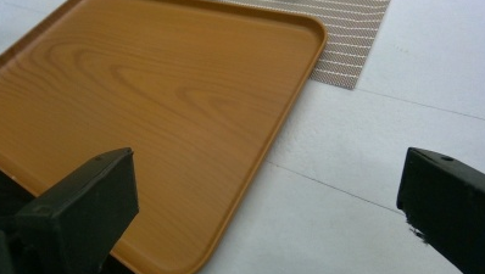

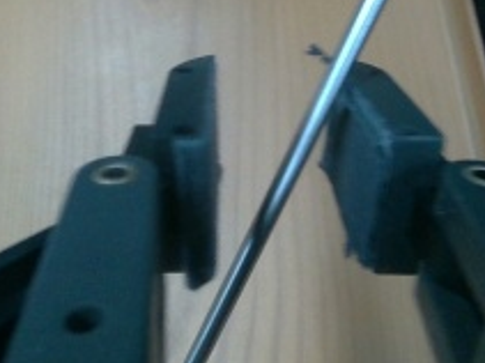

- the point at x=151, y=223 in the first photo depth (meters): 0.193
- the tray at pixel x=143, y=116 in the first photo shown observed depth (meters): 0.250
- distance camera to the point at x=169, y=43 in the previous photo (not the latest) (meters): 0.300
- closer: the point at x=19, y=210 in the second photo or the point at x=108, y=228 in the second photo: point at x=108, y=228 in the second photo
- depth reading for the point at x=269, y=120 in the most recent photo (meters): 0.217
